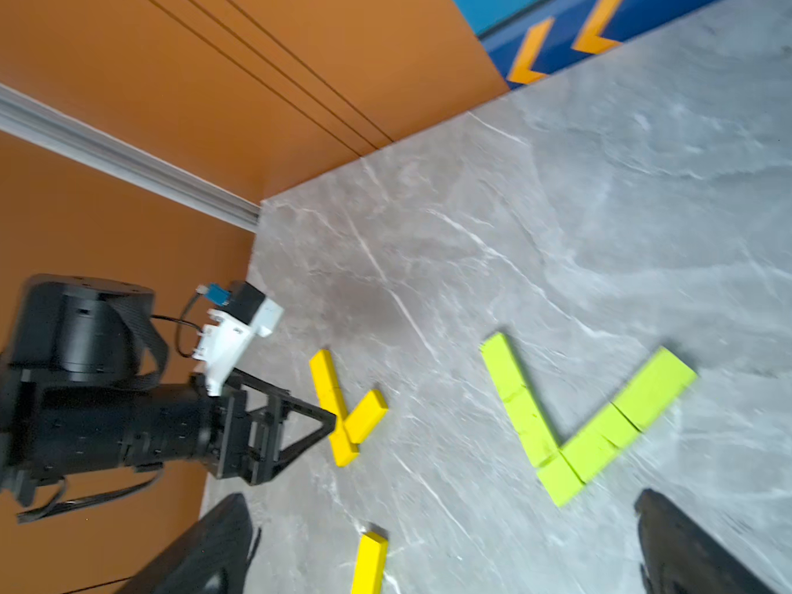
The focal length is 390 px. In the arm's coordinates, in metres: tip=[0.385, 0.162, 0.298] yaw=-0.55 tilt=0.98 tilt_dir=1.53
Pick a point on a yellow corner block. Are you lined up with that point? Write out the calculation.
Yellow corner block: at (365, 417)
Going straight down, the gripper lands at: (653, 469)
Gap right in the picture ≈ -0.320 m
Gap up in the picture ≈ 0.045 m
Picture right, in the arm's axes = (cos(yaw), sin(yaw)) = (cos(-0.55), sin(-0.55)) = (0.853, -0.523)
Picture up, in the arm's axes = (-sin(yaw), cos(yaw)) = (0.523, 0.853)
Move = gap right · picture right + gap up · picture up = -0.320 · (0.853, -0.523) + 0.045 · (0.523, 0.853) = (-0.249, 0.206) m
Target = tip + move = (0.385, 0.162) + (-0.249, 0.206) = (0.136, 0.368) m
Length of the move = √((-0.249)² + 0.206²) = 0.323 m
Lined up (within 0.02 m)? 0.323 ≥ 0.02, so no
